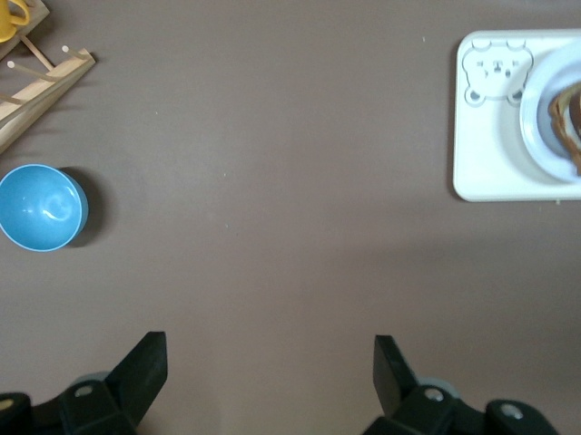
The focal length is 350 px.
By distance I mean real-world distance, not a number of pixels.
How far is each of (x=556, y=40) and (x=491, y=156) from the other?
207 millimetres

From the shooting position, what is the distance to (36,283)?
1.961 ft

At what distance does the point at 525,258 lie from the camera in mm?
602

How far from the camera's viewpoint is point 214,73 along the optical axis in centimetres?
56.2

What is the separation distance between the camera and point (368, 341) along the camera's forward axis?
2.022 feet

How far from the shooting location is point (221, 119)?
0.570 m

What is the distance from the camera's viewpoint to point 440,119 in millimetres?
575

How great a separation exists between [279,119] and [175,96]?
0.560 feet

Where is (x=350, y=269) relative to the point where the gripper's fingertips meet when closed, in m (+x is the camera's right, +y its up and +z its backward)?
(0.108, -0.020, -0.437)

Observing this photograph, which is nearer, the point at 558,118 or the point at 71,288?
the point at 558,118

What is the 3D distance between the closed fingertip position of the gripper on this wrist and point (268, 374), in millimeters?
504

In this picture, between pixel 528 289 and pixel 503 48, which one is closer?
pixel 503 48

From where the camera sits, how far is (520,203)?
0.592 m

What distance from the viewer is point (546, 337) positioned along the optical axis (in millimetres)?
615

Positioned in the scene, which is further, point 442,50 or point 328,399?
point 328,399

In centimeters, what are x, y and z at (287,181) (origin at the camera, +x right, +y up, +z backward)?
(-1.0, 6.6, -58.3)

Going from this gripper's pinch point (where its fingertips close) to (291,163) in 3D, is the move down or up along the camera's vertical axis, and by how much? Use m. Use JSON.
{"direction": "up", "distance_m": 0.158}

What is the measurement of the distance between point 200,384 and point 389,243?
0.416 metres

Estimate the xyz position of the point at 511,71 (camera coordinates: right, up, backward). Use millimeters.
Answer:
(355, 245, -567)

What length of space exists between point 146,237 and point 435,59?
0.559 m

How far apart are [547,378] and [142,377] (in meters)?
0.745

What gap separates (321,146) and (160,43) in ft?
0.999

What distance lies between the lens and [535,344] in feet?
2.022

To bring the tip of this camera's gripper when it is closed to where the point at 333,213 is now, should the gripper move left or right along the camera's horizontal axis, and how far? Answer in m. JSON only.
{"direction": "right", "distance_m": 0.078}

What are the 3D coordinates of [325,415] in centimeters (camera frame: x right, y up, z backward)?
(5.8, -35.1, -63.1)
